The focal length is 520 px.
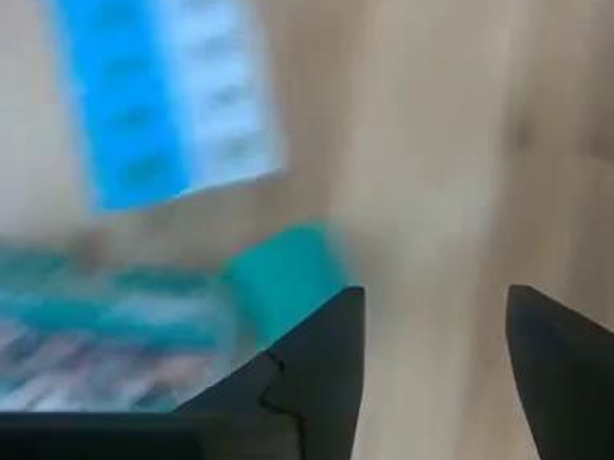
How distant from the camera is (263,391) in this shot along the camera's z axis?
2.54 inches

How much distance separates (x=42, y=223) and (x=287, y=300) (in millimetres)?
148

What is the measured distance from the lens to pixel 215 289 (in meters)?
0.25

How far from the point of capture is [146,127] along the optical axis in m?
0.26

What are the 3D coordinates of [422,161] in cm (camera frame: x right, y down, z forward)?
(6.3, -3.8, 27.7)

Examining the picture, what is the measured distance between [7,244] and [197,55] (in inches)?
5.86

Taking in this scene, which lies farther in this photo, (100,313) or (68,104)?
(68,104)

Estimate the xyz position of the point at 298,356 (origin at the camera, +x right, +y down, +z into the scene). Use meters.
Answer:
(-0.001, 0.018, 0.074)

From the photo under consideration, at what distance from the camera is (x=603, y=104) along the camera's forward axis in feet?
0.86

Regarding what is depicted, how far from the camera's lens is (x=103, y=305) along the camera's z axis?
0.815ft

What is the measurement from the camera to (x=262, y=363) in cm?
7.3

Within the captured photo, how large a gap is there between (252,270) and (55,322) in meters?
0.09

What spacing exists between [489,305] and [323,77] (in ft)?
0.51

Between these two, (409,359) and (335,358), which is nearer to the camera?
(335,358)

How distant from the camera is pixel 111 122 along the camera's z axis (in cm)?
26.4

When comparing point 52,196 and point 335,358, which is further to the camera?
point 52,196

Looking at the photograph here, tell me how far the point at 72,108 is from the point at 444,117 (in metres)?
0.20

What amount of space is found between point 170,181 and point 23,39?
12.7 cm

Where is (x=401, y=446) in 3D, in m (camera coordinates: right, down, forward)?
(0.052, 0.117, 0.279)

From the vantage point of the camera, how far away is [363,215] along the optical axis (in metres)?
0.28

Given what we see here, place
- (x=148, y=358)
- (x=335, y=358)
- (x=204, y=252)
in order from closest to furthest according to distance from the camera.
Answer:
(x=335, y=358)
(x=148, y=358)
(x=204, y=252)

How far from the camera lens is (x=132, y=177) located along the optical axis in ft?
0.86

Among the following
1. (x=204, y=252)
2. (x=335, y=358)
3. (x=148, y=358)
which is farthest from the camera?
(x=204, y=252)
